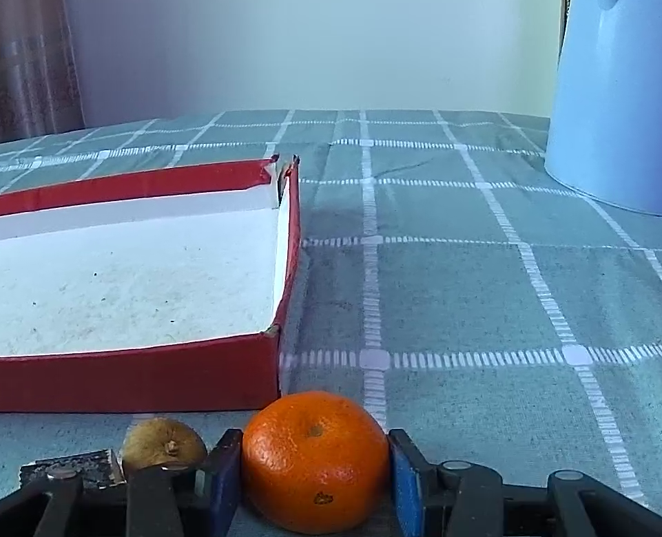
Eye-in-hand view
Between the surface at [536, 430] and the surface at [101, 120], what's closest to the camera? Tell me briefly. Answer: The surface at [536, 430], it seems.
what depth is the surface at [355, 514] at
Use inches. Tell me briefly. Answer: Roughly 4.8 inches.
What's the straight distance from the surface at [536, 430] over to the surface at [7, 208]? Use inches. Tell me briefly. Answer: ~14.5 inches
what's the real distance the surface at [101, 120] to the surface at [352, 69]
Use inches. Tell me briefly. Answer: They're about 28.8 inches apart.
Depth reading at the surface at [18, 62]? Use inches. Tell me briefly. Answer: Its depth is about 43.3 inches.
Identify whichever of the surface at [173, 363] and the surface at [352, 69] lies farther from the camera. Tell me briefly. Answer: the surface at [352, 69]
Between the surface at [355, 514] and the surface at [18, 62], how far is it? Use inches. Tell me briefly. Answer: My estimate is 55.9 inches.
